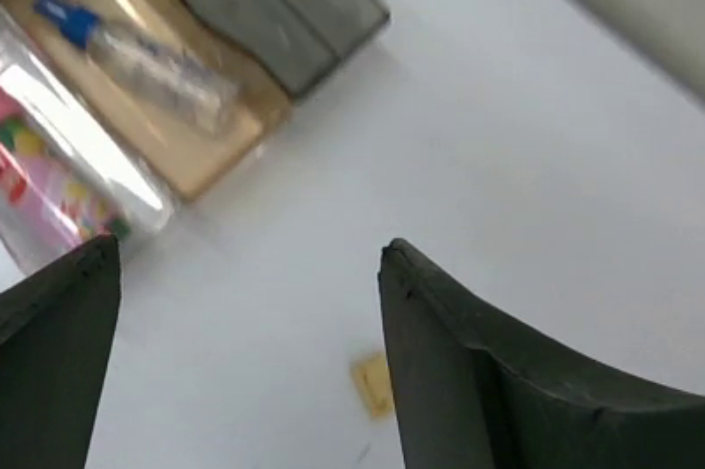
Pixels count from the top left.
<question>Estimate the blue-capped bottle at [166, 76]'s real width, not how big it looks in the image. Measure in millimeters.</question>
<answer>Something like 32 mm.</answer>
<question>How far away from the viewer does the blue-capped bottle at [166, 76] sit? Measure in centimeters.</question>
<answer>Depth: 40.3 cm.</answer>
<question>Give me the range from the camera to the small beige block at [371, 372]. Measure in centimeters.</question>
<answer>I'd say 40.2 cm.</answer>
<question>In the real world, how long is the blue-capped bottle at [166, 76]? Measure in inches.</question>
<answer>5.1 in.</answer>
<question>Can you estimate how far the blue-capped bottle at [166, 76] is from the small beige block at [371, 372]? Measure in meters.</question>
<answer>roughly 0.209 m</answer>
